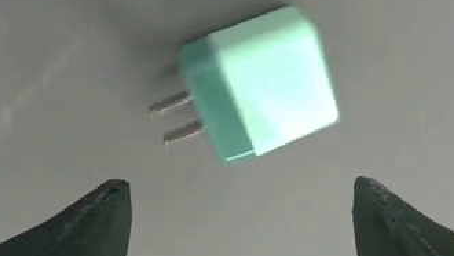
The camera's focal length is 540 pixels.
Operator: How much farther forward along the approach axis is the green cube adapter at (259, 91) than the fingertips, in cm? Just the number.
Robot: 4
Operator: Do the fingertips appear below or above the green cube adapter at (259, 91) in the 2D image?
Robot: below
